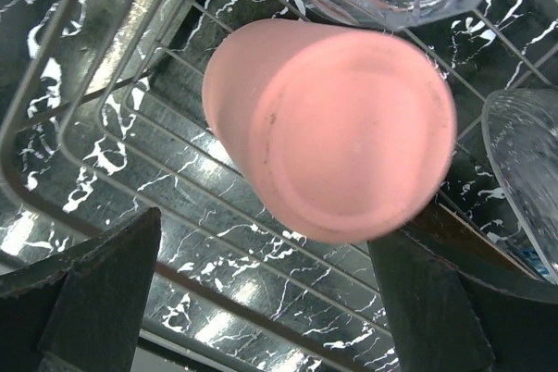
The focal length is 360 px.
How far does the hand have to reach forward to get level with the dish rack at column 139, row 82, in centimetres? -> ~12.1cm
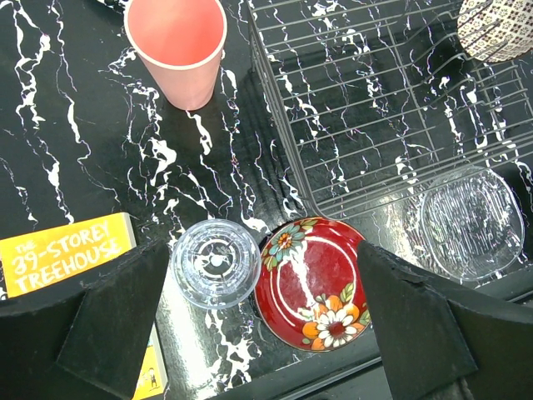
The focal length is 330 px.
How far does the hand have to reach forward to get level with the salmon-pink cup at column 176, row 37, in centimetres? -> ~27.7cm
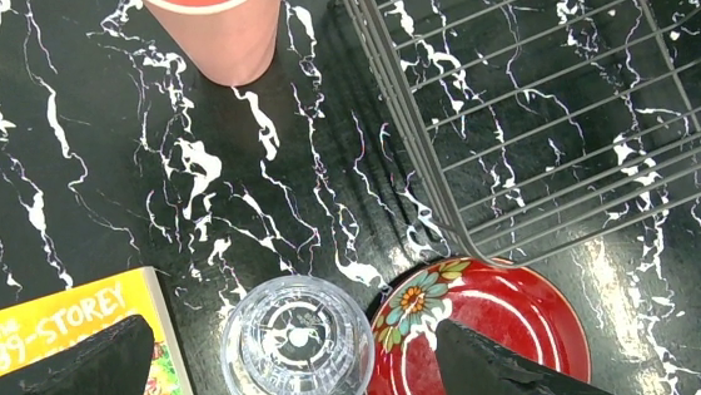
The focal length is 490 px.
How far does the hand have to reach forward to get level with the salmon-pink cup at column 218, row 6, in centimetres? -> ~15.9cm
